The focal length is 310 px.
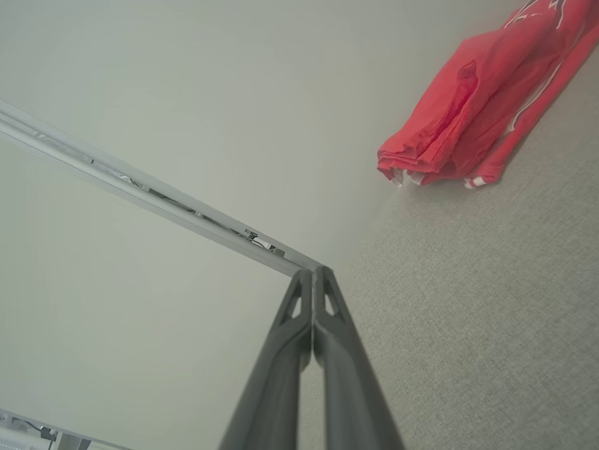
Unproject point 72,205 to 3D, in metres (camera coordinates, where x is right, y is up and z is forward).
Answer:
(-0.541, 0.046, 0.741)

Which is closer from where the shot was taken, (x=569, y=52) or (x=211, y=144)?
(x=569, y=52)

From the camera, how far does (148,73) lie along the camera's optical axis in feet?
2.095

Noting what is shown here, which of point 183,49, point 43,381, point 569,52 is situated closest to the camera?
point 569,52

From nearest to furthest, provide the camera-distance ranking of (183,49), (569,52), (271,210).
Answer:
(569,52) < (183,49) < (271,210)

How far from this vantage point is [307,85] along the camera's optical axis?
647 mm

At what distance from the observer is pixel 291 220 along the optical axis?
30.17 inches

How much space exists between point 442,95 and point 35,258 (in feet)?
3.187

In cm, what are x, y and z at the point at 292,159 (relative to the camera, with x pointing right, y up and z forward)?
(-1.6, 14.7, 70.6)

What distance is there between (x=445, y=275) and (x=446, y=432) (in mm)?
118

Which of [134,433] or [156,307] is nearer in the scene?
[156,307]

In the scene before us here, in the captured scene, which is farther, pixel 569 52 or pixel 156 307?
pixel 156 307

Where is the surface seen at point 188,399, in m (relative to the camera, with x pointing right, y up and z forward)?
(-0.367, -0.573, 0.974)

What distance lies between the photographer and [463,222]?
26.5cm

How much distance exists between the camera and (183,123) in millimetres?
677

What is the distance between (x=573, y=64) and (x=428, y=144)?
130mm

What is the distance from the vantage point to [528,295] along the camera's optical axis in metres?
0.177

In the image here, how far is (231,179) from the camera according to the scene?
2.379 feet

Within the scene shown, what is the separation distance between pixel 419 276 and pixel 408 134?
13.0 cm

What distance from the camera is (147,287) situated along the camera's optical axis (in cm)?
82.2

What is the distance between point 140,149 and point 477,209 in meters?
0.684

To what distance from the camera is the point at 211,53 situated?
2.053 ft

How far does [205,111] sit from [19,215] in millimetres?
532
